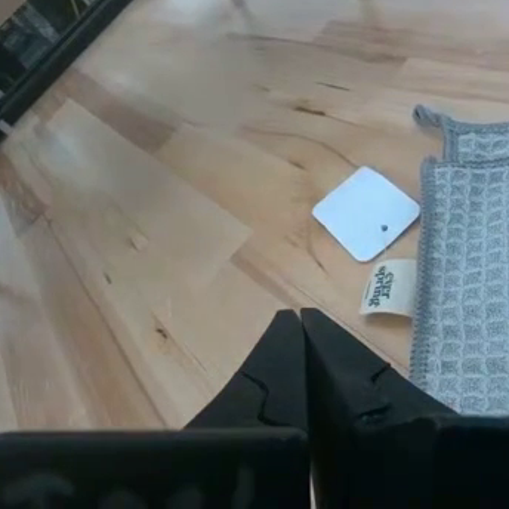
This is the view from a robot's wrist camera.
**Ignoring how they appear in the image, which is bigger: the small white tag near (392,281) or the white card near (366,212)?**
the white card

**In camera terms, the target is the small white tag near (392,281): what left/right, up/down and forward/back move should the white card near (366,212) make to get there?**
0.2 centimetres right, 3.0 centimetres down, 3.4 centimetres back

